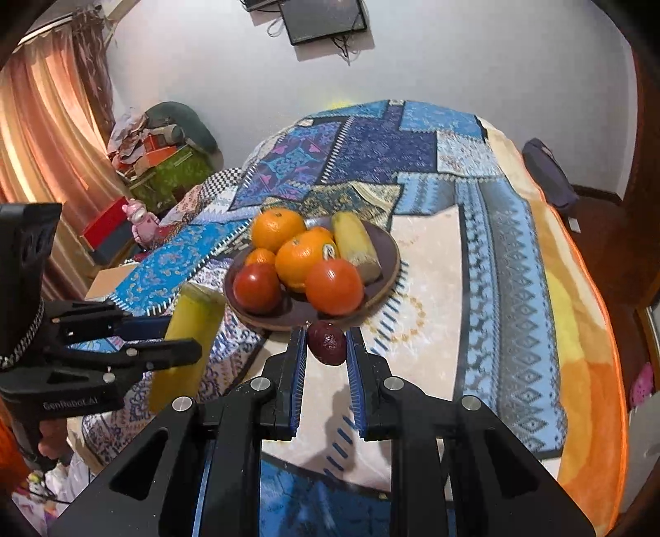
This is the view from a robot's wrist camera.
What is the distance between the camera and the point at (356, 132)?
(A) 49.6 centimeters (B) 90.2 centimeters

(A)

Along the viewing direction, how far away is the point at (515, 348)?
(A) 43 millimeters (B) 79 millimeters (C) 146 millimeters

(C)

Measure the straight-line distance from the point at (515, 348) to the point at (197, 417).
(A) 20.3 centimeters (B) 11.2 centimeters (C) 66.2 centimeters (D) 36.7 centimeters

(A)

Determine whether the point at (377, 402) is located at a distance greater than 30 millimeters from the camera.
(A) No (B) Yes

(B)

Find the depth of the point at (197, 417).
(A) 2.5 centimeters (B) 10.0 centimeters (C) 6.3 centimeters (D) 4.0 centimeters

(C)

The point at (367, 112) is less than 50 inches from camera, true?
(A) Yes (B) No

(A)

